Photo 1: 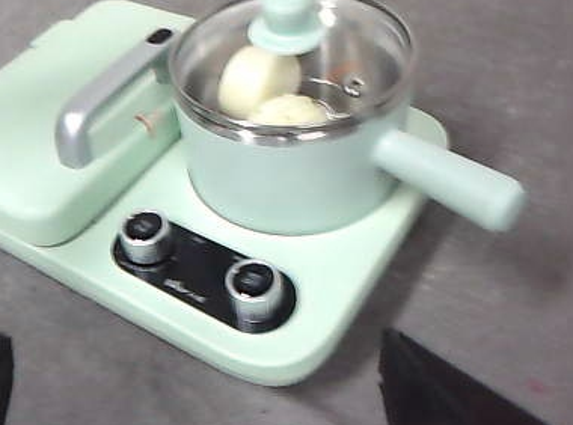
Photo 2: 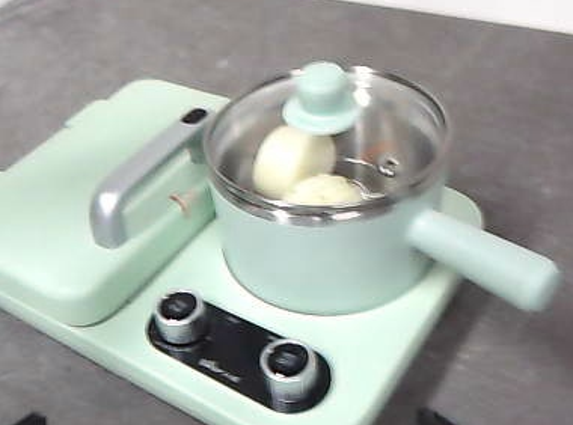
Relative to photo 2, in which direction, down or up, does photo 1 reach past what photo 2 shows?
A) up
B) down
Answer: B)
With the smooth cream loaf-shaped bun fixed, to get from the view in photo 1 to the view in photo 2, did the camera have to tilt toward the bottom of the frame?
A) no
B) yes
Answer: A)
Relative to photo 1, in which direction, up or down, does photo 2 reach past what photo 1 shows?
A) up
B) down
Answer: A)
